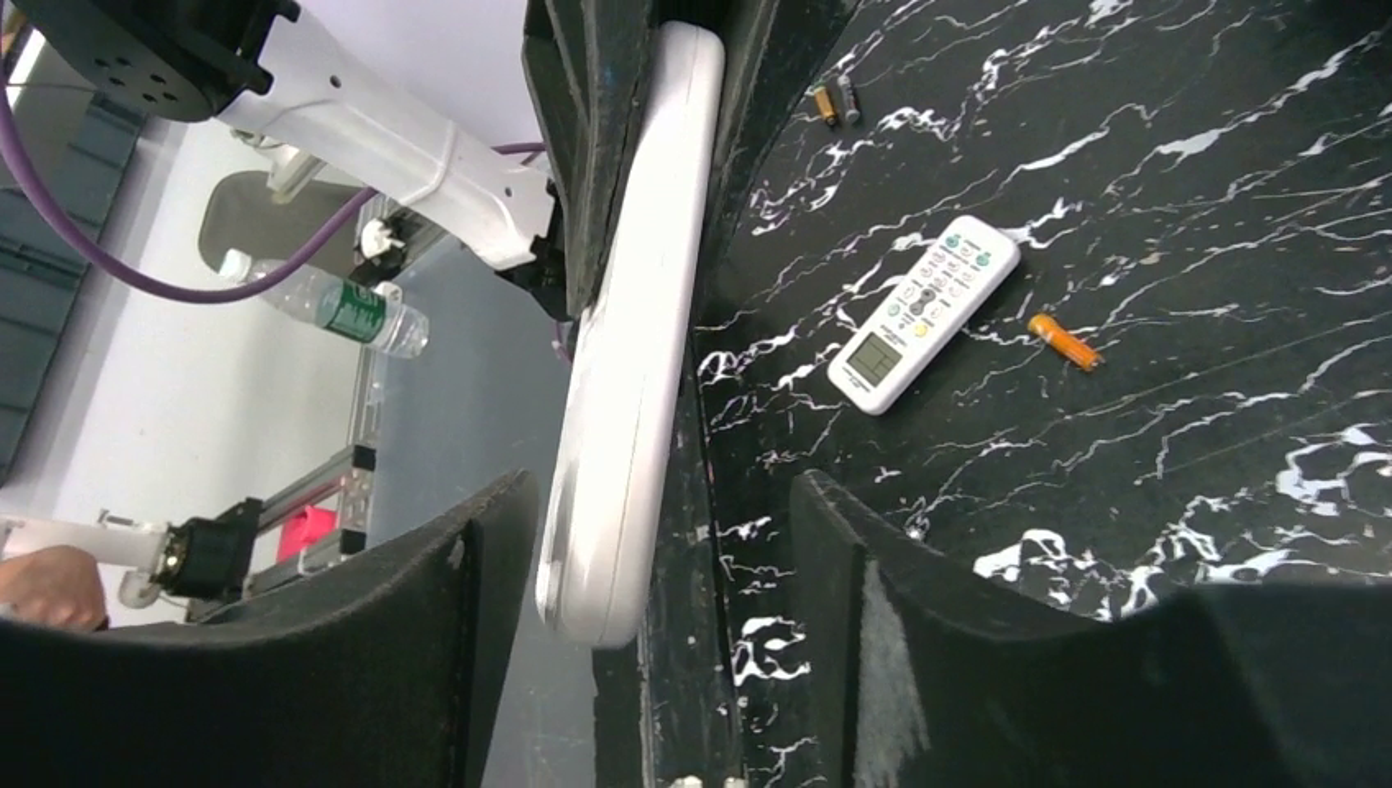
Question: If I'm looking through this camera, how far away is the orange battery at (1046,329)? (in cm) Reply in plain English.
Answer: The estimated depth of the orange battery at (1046,329) from the camera is 39.2 centimeters.

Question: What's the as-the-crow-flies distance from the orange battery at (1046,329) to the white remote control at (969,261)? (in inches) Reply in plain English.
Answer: The estimated distance from the white remote control at (969,261) to the orange battery at (1046,329) is 2.4 inches.

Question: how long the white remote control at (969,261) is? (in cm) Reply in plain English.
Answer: The physical length of the white remote control at (969,261) comes to roughly 12.9 centimeters.

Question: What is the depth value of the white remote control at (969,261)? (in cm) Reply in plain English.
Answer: Looking through the camera, the white remote control at (969,261) is about 42.1 centimeters away.

